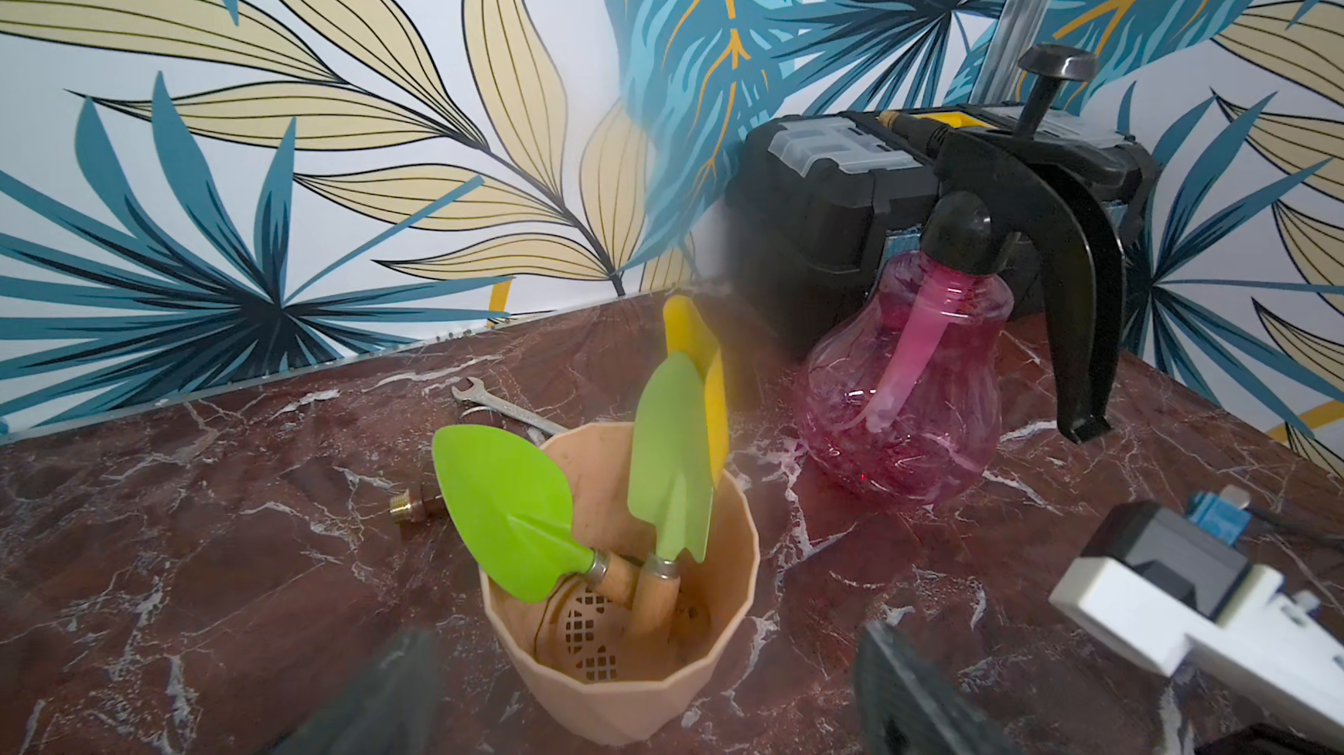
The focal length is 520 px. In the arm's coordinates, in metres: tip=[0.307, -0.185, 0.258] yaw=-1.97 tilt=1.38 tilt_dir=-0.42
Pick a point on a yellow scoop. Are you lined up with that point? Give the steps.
Yellow scoop: pixel (696, 341)
Where the gripper would land if lowered straight down: below the picture
Gap right in the picture ≈ 0.030 m
Gap up in the picture ≈ 0.156 m
Picture right, in the arm's axes = (cos(yaw), sin(yaw)) = (cos(-1.97), sin(-1.97)) = (-0.389, -0.921)
Picture up, in the arm's axes = (-sin(yaw), cos(yaw)) = (0.921, -0.389)
Move = gap right · picture right + gap up · picture up = 0.030 · (-0.389, -0.921) + 0.156 · (0.921, -0.389) = (0.132, -0.088) m
New position = tip + move = (0.307, -0.185) + (0.132, -0.088) = (0.439, -0.273) m
Length of the move = √(0.132² + (-0.088)²) = 0.159 m
Lined up (within 0.02 m)? 0.159 ≥ 0.02, so no
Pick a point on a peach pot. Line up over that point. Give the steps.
Peach pot: pixel (744, 557)
Where the gripper would land if lowered straight down: below the picture
Gap right in the picture ≈ 0.062 m
Gap up in the picture ≈ 0.104 m
Picture right, in the arm's axes = (cos(yaw), sin(yaw)) = (cos(-1.97), sin(-1.97)) = (-0.389, -0.921)
Picture up, in the arm's axes = (-sin(yaw), cos(yaw)) = (0.921, -0.389)
Move = gap right · picture right + gap up · picture up = 0.062 · (-0.389, -0.921) + 0.104 · (0.921, -0.389) = (0.072, -0.098) m
New position = tip + move = (0.307, -0.185) + (0.072, -0.098) = (0.379, -0.283) m
Length of the move = √(0.072² + (-0.098)²) = 0.122 m
Already lined up (within 0.02 m)? 0.122 ≥ 0.02, so no
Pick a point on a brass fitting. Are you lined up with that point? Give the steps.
Brass fitting: pixel (416, 506)
Where the gripper would land if lowered straight down: below the picture
Gap right in the picture ≈ -0.149 m
Gap up in the picture ≈ 0.191 m
Picture right, in the arm's axes = (cos(yaw), sin(yaw)) = (cos(-1.97), sin(-1.97)) = (-0.389, -0.921)
Picture up, in the arm's axes = (-sin(yaw), cos(yaw)) = (0.921, -0.389)
Move = gap right · picture right + gap up · picture up = -0.149 · (-0.389, -0.921) + 0.191 · (0.921, -0.389) = (0.234, 0.063) m
New position = tip + move = (0.307, -0.185) + (0.234, 0.063) = (0.541, -0.122) m
Length of the move = √(0.234² + 0.063²) = 0.242 m
Lined up (within 0.02 m)? 0.242 ≥ 0.02, so no
